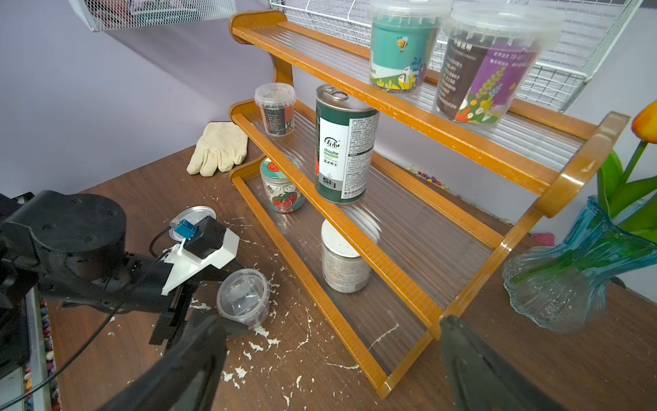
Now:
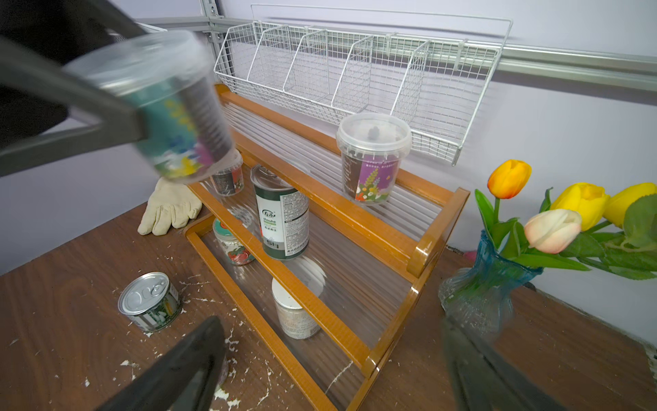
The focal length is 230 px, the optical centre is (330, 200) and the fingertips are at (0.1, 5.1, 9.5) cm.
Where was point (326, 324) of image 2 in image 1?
[388, 274]
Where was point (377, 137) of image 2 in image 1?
[514, 19]
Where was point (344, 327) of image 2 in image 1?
[408, 280]
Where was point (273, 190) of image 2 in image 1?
[344, 111]
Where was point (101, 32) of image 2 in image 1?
out of view
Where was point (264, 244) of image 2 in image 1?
[318, 183]
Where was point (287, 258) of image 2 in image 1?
[342, 201]
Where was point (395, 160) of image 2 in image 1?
[535, 54]
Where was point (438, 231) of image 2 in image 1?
[600, 154]
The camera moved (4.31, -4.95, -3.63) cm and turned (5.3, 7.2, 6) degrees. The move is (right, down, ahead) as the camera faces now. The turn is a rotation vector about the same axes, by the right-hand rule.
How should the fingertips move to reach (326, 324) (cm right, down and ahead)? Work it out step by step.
Same point in image 1: (388, 274)
Lens distortion: small
Corrected for the turn = (388, 274) rotated by (-5.3, -7.2, -6) degrees = (368, 291)
Parallax in x = 368 - 326 = 42 px
Pixels from centre = 368 - 330 = 38 px
Depth = (focal length * move right - pixels from centre * move ahead) / parallax = (230 * 4.31 - 38 * (-3.63)) / 42 = (991.3 - (-137.94)) / 42 = 1129.24 / 42 = 26.9 cm
Right of the camera ≈ -0.4 cm
Down from the camera ≈ 13.6 cm
From the fingertips = (right, down, depth) - fingertips = (-0.4, 13.6, 26.9) - (0.1, 5.1, 9.5) = (-0.5, 8.5, 17.4) cm
Between the fingers? no
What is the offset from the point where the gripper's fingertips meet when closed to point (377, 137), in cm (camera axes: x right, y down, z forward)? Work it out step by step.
Same point in image 1: (514, 19)
Lens distortion: small
Corrected for the turn = (514, 19) rotated by (-5.3, -7.2, -6) degrees = (446, 49)
Parallax in y = 49 - 137 = -88 px
Pixels from centre = 49 - 200 = -151 px
Depth = (focal length * move down - pixels from centre * move ahead) / parallax = (230 * (-4.95) - (-151) * (-3.63)) / (-88) = (-1138.5 - 548.13) / (-88) = -1686.63 / (-88) = 19.2 cm
Right of the camera ≈ 4.0 cm
Down from the camera ≈ -4.8 cm
From the fingertips = (right, down, depth) - fingertips = (4.0, -4.8, 19.2) - (0.1, 5.1, 9.5) = (3.9, -9.9, 9.7) cm
Between the fingers? no
